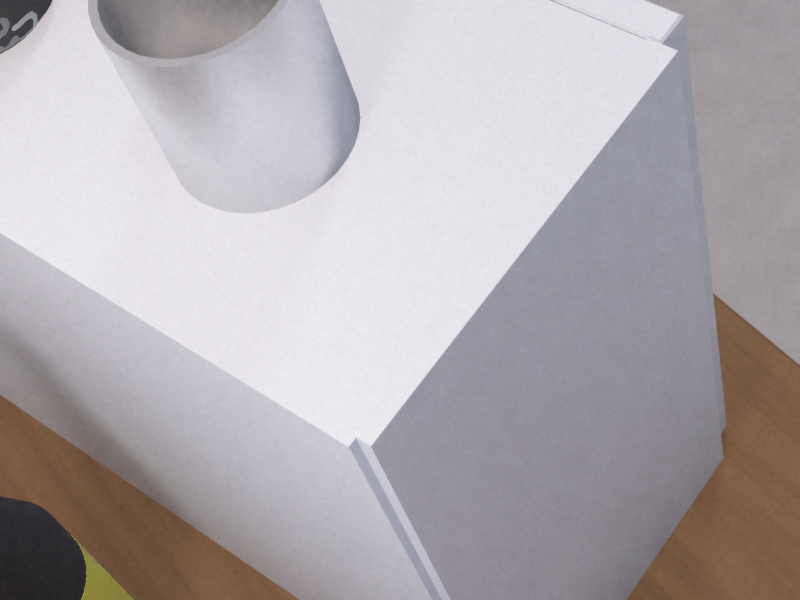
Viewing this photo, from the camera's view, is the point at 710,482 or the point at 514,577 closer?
the point at 514,577

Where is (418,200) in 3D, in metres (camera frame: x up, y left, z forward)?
(0.032, -0.006, 0.514)

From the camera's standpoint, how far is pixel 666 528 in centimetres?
74.8

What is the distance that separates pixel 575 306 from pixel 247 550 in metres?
0.28

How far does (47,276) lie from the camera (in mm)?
552

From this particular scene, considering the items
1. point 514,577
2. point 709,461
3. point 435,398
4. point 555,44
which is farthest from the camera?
point 709,461

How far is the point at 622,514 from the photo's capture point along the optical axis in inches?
27.02

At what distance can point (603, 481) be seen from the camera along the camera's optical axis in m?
0.65

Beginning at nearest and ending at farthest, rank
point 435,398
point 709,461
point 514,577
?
1. point 435,398
2. point 514,577
3. point 709,461

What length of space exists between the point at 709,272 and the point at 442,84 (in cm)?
17.9

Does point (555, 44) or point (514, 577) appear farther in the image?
point (514, 577)

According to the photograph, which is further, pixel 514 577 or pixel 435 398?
pixel 514 577

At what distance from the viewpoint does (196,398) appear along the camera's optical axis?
1.825 feet

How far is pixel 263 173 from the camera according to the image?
20.01 inches

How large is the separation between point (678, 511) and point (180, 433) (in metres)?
0.25

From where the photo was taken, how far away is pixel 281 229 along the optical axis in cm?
52.0

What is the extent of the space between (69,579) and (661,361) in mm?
259

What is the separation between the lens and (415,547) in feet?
1.77

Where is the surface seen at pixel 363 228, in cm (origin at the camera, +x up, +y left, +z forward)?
(2.3, 1.2, 51.3)

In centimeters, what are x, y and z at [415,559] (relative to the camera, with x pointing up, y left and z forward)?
(-8.8, -0.5, 54.7)

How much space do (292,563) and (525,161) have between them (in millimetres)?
267

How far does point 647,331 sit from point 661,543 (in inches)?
6.86

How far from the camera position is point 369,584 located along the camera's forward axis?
0.63 meters
